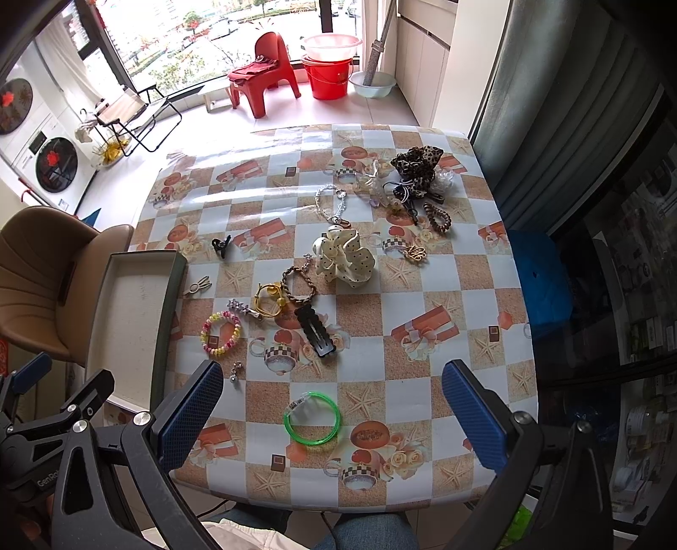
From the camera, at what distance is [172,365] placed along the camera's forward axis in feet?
1.18

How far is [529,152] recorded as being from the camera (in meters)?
0.38

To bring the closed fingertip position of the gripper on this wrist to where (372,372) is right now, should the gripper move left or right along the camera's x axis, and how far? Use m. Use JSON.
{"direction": "right", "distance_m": 0.055}

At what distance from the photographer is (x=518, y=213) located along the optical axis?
1.816 feet

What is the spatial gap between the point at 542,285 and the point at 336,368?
0.57 metres

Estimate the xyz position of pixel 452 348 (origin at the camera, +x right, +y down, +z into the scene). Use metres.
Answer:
(0.176, 0.087, 0.346)

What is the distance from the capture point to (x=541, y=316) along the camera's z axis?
1.574 feet

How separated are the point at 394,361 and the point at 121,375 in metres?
0.48

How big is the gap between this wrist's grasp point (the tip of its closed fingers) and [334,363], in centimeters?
23.1

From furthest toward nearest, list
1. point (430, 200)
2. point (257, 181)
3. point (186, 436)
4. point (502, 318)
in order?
1. point (257, 181)
2. point (430, 200)
3. point (502, 318)
4. point (186, 436)

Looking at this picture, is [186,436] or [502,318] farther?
[502,318]

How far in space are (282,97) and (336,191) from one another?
1664mm

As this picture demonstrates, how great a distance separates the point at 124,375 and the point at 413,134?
0.77 meters

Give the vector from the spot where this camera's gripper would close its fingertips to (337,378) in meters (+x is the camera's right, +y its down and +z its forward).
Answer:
(0.006, 0.086, 0.214)

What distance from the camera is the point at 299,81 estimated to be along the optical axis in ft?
5.11

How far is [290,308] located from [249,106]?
1.85 metres

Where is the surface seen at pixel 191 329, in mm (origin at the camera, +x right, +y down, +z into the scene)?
(-230, 67, 378)

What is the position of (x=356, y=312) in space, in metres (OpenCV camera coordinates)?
(0.035, 0.034, 0.375)

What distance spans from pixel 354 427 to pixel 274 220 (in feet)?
1.17

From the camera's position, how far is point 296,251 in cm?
41.5

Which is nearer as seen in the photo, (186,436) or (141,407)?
(186,436)

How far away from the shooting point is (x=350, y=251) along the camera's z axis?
36.1cm

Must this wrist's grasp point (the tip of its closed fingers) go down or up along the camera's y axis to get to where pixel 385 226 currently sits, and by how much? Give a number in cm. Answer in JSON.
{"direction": "up", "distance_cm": 14.1}

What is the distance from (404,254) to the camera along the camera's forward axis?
401 millimetres

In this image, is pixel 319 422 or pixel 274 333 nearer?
pixel 319 422

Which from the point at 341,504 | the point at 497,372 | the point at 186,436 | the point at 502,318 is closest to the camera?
the point at 186,436

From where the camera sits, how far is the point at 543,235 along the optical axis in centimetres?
55.6
